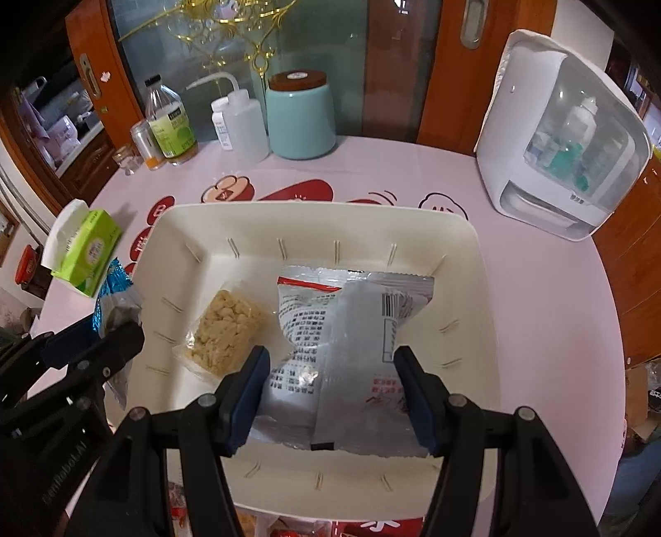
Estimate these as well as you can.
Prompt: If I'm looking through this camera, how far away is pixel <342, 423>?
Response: 0.082 m

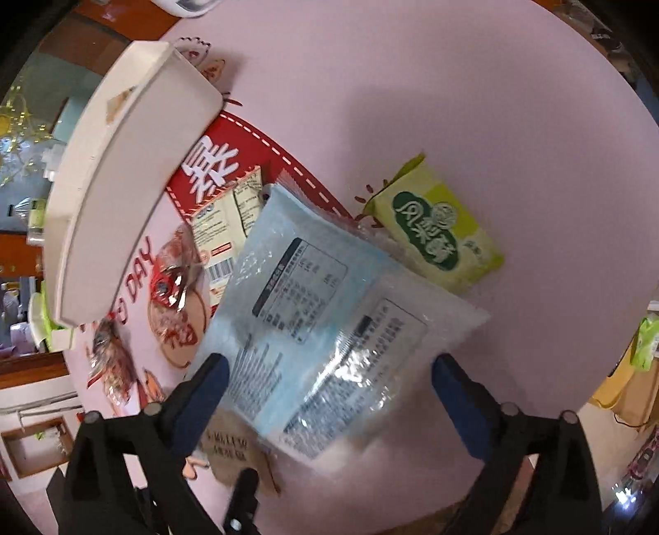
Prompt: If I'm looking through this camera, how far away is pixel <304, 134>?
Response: 0.150 m

